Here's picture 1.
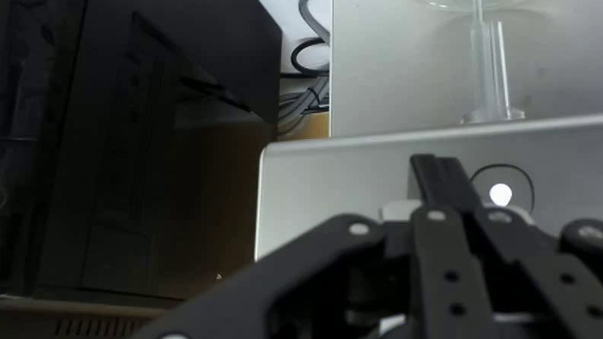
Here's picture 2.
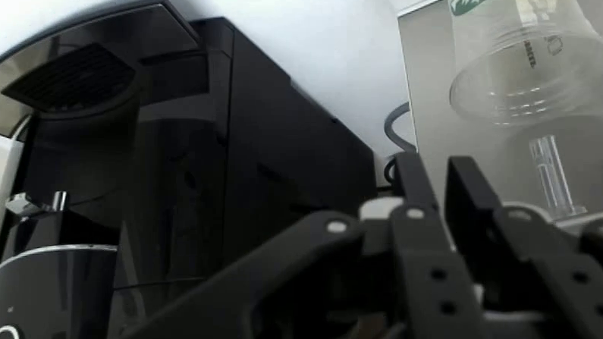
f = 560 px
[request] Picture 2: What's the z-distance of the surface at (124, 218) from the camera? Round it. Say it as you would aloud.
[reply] forty-two centimetres
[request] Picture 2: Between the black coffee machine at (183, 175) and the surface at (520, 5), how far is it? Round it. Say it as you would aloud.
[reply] twenty-six centimetres
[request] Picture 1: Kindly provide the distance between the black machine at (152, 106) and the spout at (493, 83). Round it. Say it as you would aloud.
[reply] twenty-four centimetres
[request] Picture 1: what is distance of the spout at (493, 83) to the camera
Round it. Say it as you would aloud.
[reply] twenty-three centimetres
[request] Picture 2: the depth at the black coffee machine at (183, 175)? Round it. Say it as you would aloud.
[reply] forty-three centimetres
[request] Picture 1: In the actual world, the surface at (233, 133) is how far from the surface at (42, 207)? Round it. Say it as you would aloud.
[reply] twenty-three centimetres
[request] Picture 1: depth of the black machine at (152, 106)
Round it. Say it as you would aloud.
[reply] thirty-nine centimetres
